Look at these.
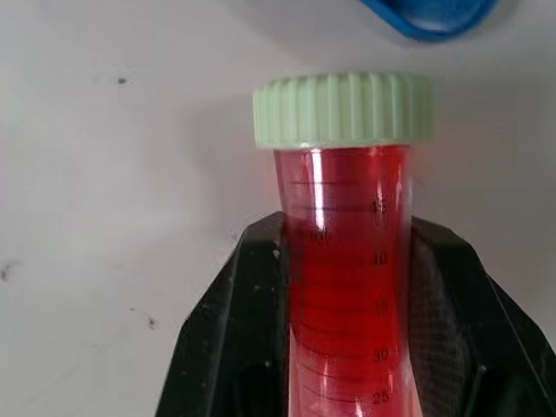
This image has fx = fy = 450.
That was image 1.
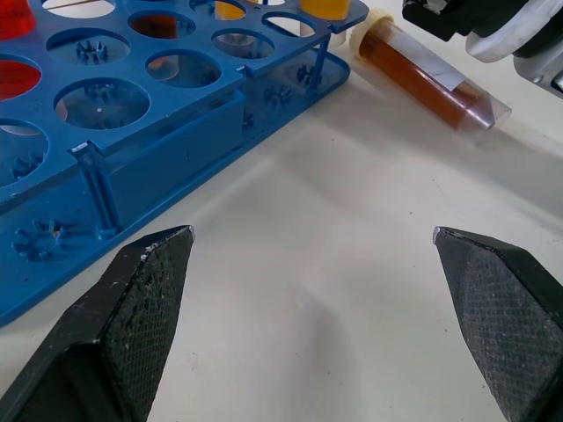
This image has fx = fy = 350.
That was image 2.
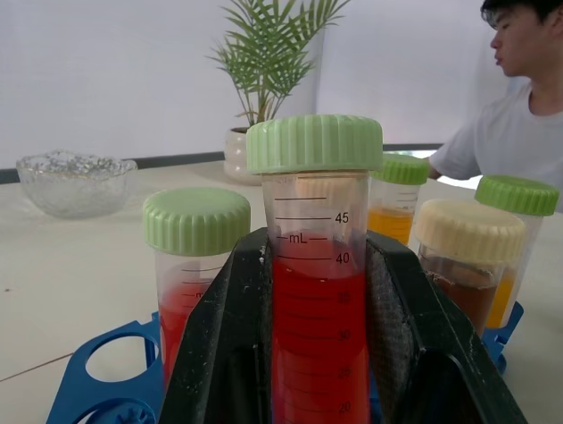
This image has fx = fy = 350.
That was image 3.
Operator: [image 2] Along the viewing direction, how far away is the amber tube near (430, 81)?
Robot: 221 mm
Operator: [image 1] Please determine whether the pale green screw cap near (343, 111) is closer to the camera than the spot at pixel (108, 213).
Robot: yep
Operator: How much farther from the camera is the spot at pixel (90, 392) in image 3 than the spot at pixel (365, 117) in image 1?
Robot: 48 mm
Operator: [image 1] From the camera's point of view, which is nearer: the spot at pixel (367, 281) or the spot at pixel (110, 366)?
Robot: the spot at pixel (367, 281)
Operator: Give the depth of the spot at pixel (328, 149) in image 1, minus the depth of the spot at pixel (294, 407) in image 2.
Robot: -28 mm
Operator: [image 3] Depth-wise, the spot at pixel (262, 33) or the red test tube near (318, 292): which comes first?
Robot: the red test tube near (318, 292)
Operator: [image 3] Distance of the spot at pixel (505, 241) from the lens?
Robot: 122 mm
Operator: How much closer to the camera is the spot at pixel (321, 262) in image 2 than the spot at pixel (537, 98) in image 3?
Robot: 679 mm
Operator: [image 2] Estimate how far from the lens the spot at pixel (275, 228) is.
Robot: 155 mm
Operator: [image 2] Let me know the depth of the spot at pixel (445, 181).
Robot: 195 mm
